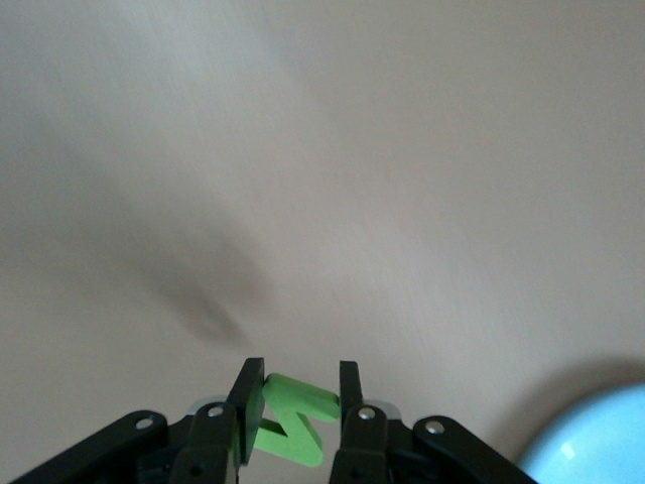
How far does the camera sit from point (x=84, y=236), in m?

0.203

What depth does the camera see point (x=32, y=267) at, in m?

0.202

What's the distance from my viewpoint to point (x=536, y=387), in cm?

26.0

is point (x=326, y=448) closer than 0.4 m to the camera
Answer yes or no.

yes

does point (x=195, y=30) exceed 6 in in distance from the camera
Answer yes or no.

yes

